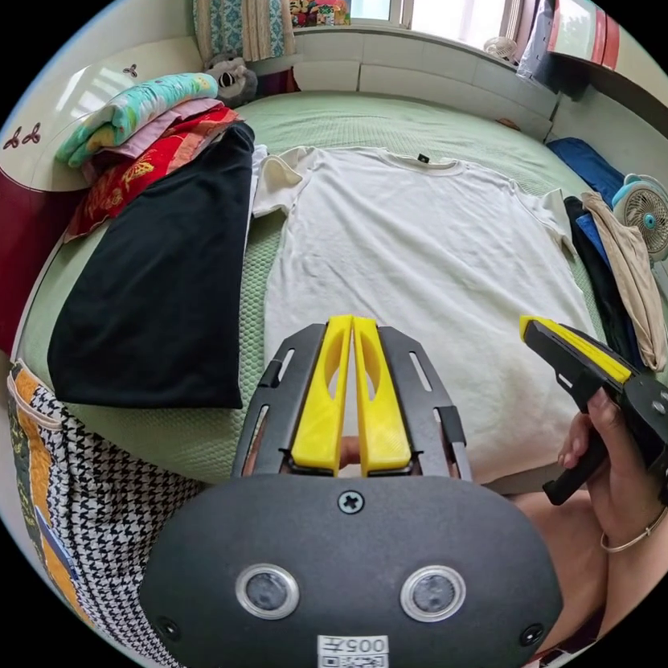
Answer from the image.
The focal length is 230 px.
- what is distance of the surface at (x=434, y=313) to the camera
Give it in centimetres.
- Depth: 23.4 cm.
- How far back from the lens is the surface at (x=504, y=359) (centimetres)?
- I'd say 20.5 cm.
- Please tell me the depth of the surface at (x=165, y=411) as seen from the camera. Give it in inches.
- Somewhere near 8.3 in.
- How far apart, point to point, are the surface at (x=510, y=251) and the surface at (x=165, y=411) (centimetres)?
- 51.7 cm
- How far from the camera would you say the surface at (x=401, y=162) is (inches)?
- The surface at (x=401, y=162) sits about 14.5 in away.
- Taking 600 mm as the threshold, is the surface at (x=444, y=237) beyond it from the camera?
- nope
